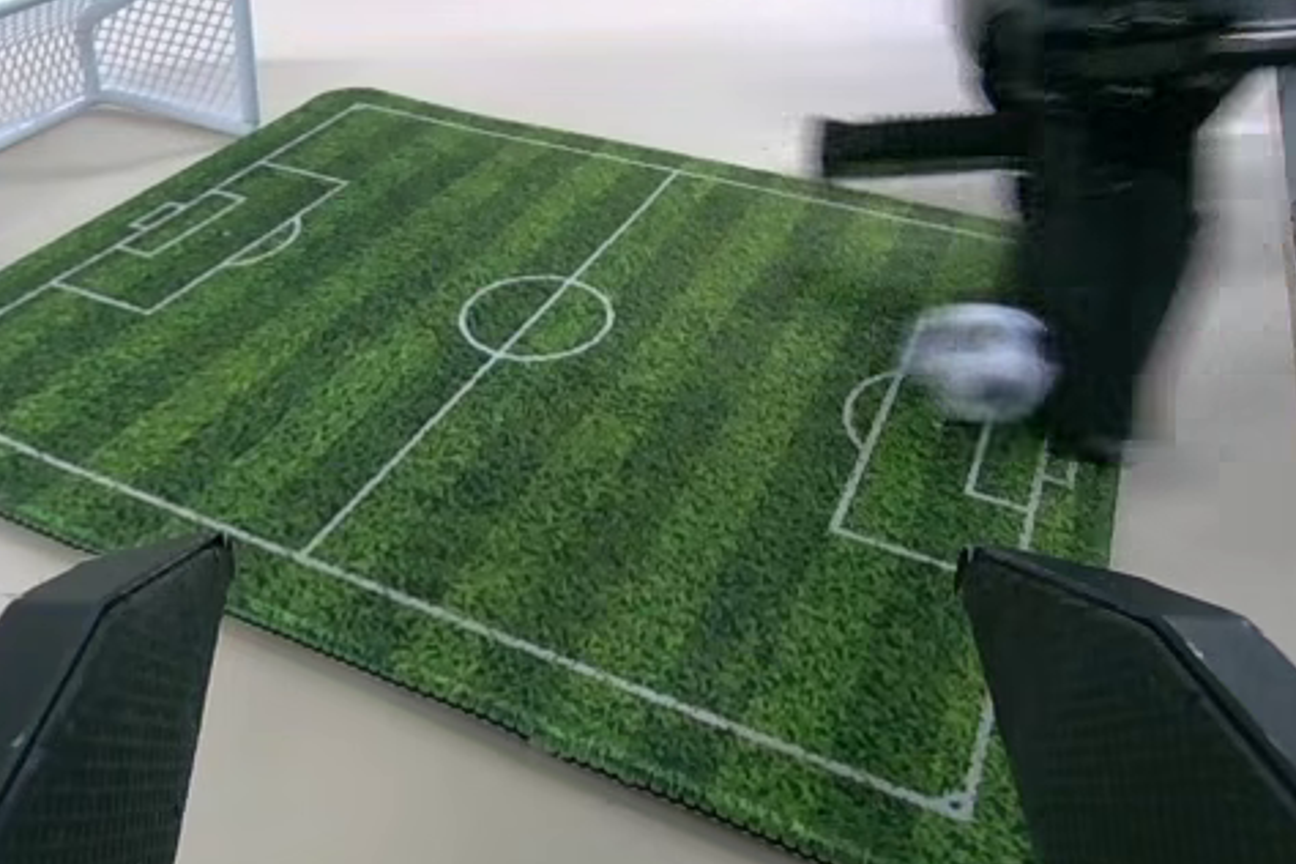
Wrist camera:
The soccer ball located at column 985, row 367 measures 2.9 centimetres across.
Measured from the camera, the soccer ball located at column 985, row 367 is 20.7 centimetres away.
